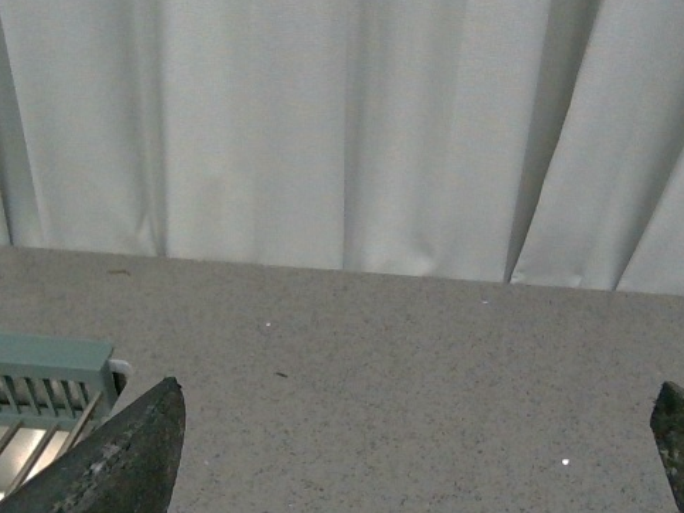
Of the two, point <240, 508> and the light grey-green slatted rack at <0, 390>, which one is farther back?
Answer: The light grey-green slatted rack at <0, 390>
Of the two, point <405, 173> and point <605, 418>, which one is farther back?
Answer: Point <405, 173>
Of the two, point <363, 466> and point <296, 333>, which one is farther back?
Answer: Point <296, 333>
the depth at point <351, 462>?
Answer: 0.415m
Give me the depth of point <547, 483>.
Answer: 0.405m
